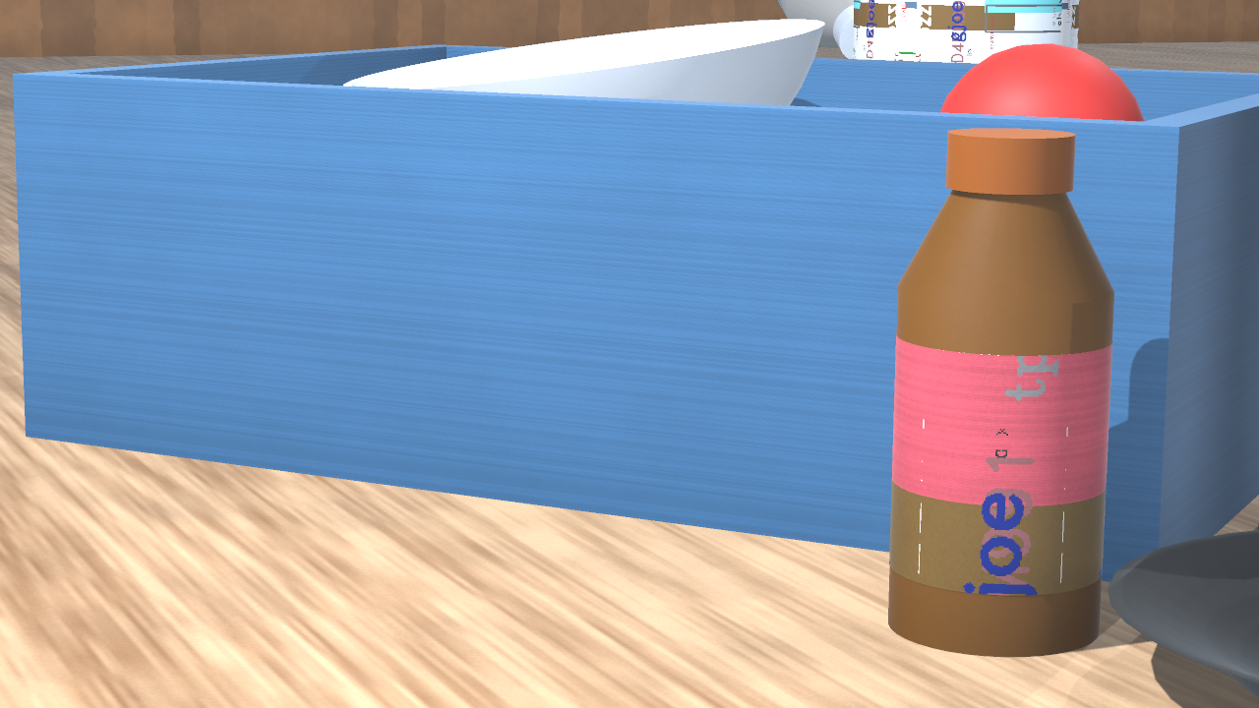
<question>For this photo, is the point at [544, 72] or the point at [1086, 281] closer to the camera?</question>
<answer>point at [1086, 281]</answer>
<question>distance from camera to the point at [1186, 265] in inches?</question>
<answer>24.2</answer>
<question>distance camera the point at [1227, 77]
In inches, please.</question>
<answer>32.8</answer>
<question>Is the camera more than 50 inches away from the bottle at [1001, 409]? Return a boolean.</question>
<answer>false</answer>
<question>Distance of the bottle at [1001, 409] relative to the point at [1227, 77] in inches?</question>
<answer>13.1</answer>
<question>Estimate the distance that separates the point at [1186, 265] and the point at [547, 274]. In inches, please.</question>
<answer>7.2</answer>
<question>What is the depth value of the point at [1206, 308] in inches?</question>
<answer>25.1</answer>
